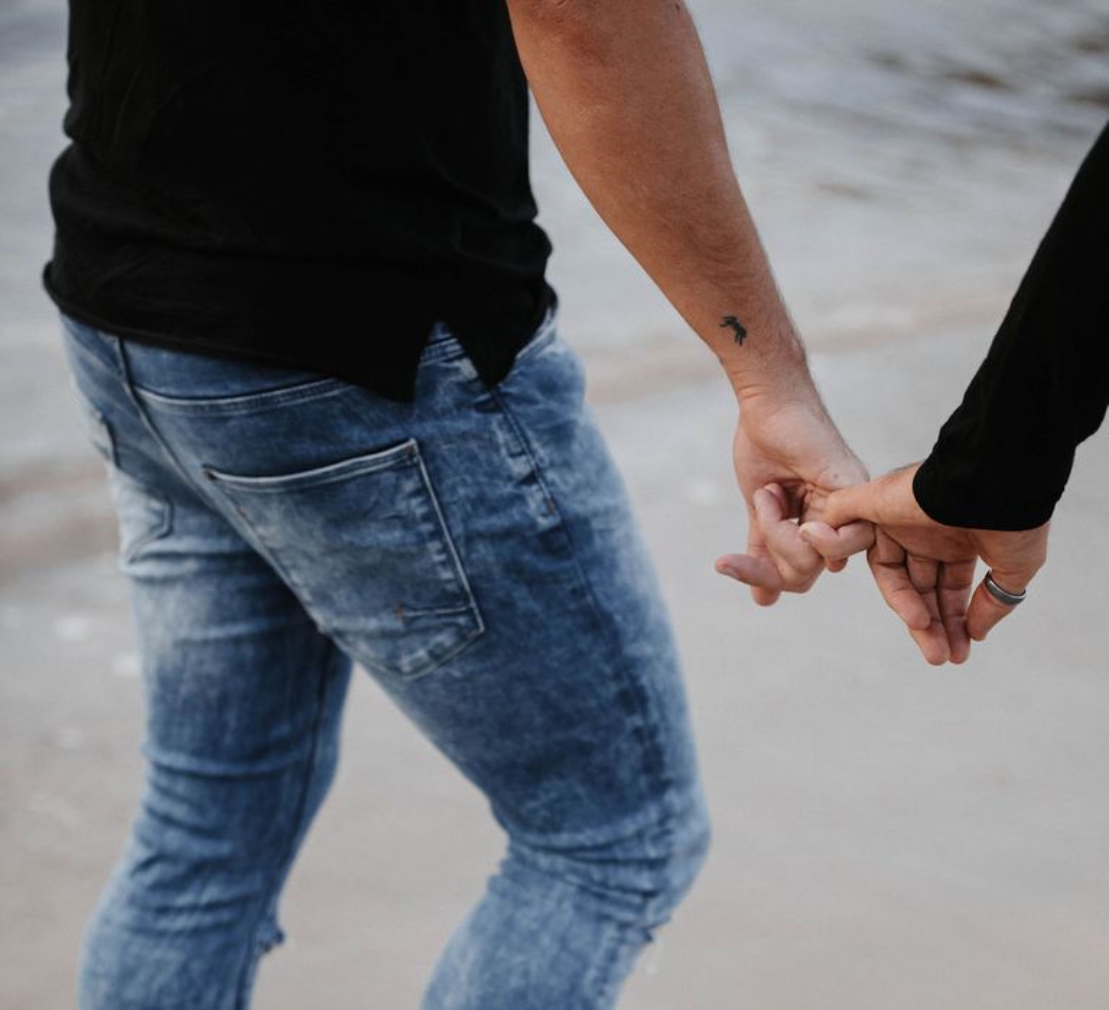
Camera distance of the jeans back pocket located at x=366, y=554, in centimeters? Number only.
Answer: 137.4
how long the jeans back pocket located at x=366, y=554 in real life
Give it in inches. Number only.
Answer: 7.5
